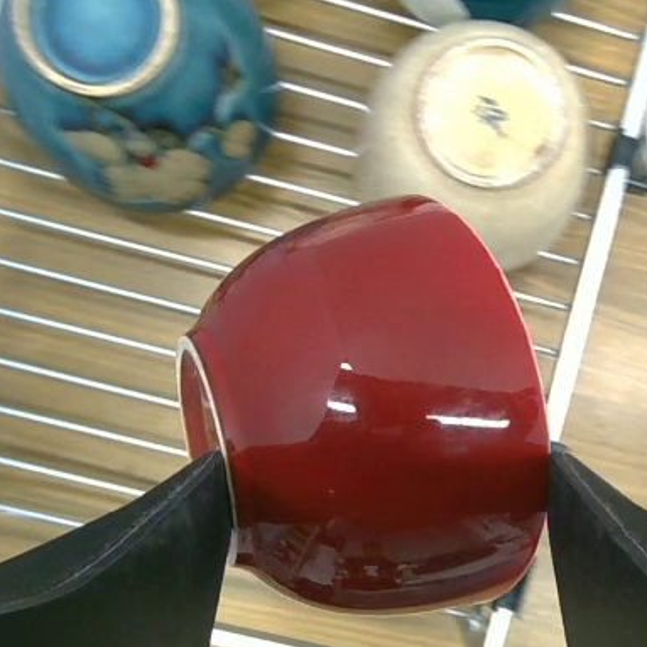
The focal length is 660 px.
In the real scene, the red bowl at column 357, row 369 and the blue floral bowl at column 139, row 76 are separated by 19 centimeters, point to point.
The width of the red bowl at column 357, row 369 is 7 centimeters.
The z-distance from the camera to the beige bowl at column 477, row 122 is 27 centimeters.
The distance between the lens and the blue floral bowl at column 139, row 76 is 26 centimeters.
